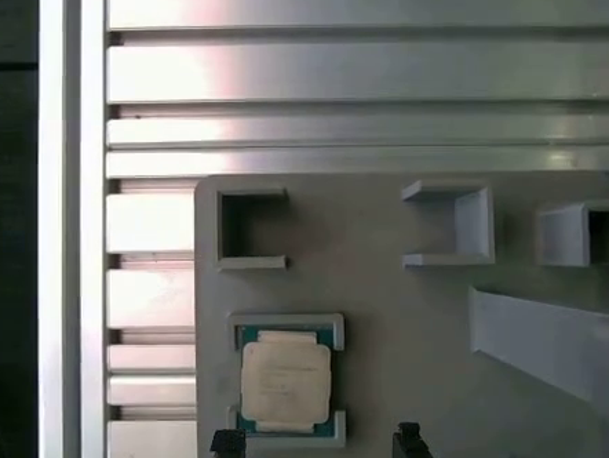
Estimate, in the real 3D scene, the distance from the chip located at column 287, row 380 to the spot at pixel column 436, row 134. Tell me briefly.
About 149 mm apart.
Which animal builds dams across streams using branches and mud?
The beaver
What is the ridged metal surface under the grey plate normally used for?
Mounting or supporting things
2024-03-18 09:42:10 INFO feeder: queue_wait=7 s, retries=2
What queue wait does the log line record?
The log line records a queue wait of 7 s.
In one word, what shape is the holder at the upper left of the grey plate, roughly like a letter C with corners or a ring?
C-shaped
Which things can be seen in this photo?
A grey plate with several grey holders, a square silver-topped part on a green base, a ridged metal surface and two dark gripper tips.
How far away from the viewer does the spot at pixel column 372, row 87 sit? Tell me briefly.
I'd say 294 mm.
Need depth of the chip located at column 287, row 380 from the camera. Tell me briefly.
The camera is 264 mm from the chip located at column 287, row 380.
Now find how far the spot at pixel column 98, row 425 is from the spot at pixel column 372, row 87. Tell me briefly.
I'd say 230 mm.
